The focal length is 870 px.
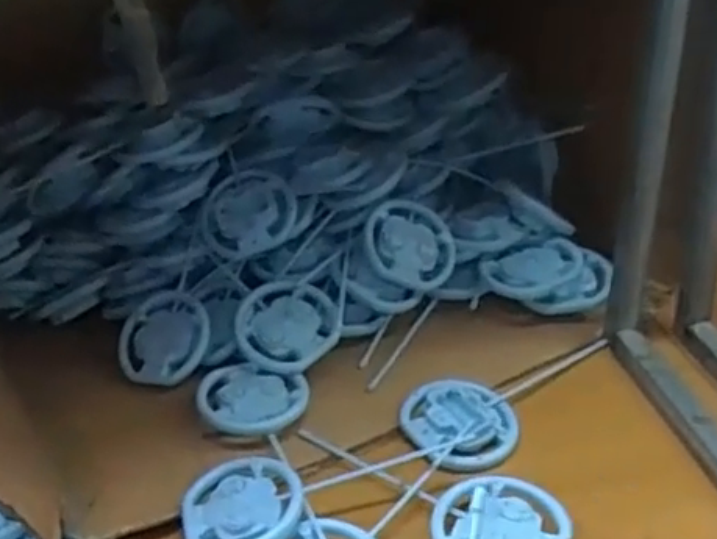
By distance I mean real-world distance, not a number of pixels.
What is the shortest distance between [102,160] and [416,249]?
0.348 metres

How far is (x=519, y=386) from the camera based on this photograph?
85.7 cm

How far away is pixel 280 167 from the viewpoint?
952 mm

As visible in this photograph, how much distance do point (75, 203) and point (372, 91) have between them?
37.0 centimetres

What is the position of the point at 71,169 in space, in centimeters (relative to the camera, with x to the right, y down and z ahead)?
(-30.8, -10.7, 90.7)

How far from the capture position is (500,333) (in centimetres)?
94.7

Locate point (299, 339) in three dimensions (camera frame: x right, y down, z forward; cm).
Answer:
(-5.9, 7.0, 86.7)

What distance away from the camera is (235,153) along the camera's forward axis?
3.130 ft

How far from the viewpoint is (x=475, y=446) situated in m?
0.779

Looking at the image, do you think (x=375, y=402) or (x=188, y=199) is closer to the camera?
(x=375, y=402)

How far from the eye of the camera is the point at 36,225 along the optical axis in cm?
93.2

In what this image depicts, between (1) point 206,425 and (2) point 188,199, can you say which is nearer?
(1) point 206,425

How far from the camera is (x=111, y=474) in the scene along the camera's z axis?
2.504 feet

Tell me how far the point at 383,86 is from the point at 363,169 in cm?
16.6

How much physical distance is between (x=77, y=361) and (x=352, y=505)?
0.368 metres

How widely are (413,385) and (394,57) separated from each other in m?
0.397

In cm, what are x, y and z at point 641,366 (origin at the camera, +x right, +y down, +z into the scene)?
(26.1, 8.9, 84.5)

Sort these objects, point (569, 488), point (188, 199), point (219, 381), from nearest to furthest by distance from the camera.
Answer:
1. point (569, 488)
2. point (219, 381)
3. point (188, 199)

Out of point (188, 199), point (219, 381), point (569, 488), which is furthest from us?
point (188, 199)

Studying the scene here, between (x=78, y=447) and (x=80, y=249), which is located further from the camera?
(x=80, y=249)

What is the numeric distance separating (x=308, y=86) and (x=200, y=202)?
7.82 inches

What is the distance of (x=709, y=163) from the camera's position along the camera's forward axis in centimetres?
80.4

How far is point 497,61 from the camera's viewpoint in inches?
39.92
